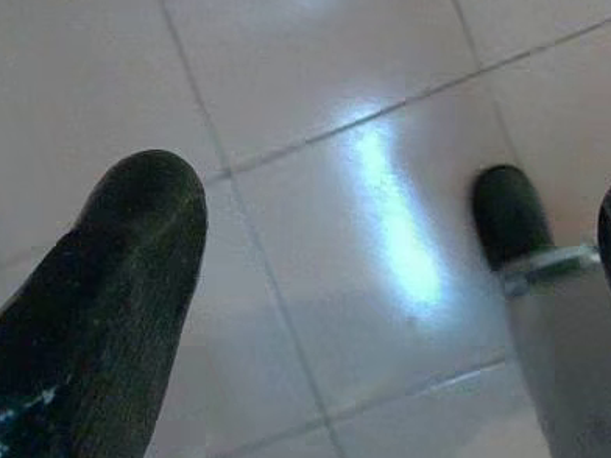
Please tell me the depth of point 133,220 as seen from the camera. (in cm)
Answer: 8.2 cm
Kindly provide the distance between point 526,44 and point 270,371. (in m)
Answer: 0.446 m
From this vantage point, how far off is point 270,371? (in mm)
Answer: 709 mm
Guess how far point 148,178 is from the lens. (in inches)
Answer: 3.7 in
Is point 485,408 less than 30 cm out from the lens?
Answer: Nope
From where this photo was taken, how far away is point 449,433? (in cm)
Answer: 68.4 cm
